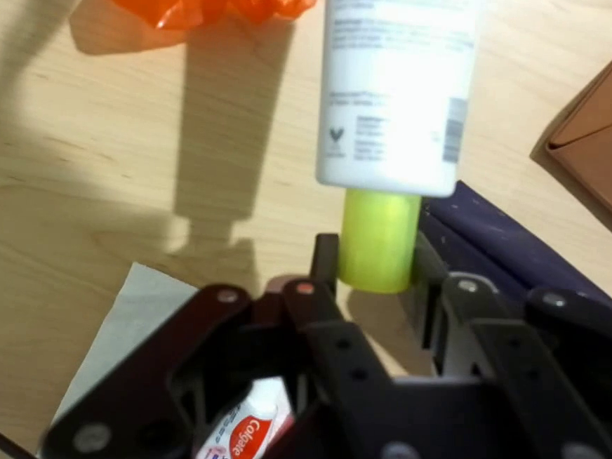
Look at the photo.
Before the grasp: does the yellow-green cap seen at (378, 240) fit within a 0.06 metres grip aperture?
yep
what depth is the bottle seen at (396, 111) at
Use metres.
0.140 metres
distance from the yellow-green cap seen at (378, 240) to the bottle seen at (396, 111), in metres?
0.037 metres
